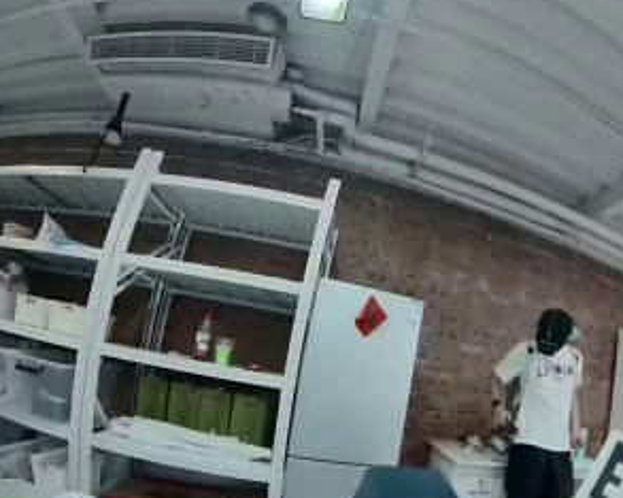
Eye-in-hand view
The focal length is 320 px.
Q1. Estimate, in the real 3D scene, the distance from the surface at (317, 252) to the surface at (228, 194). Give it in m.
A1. Approx. 0.548 m

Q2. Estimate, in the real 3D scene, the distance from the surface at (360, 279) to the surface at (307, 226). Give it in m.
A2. Approx. 0.540 m

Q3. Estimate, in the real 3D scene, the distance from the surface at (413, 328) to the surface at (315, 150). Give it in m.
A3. Approx. 1.434 m

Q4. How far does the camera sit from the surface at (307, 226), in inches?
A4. Approx. 75.6 in

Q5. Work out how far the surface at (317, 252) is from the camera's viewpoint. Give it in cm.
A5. Approx. 156.0 cm

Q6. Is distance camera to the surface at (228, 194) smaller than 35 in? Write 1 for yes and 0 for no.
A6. 0

